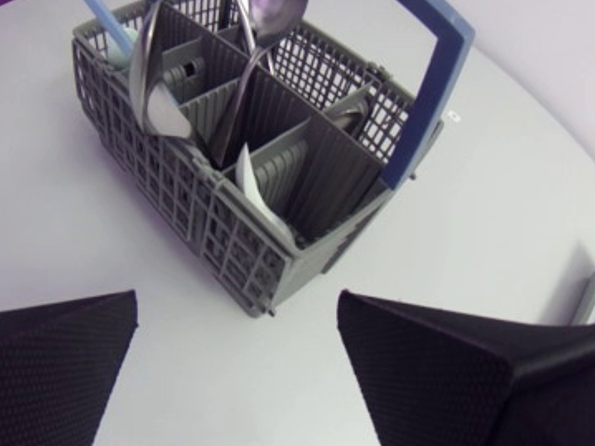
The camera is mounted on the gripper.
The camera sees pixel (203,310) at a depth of 25.2 centimeters.
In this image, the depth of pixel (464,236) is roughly 34.9 centimeters.
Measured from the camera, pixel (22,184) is 25.7 centimeters away.
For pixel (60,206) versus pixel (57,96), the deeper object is pixel (57,96).
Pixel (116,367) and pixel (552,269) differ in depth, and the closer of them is pixel (116,367).
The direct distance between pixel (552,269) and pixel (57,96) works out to 57.4 centimeters.
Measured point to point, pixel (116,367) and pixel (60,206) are 23.0 centimeters apart.
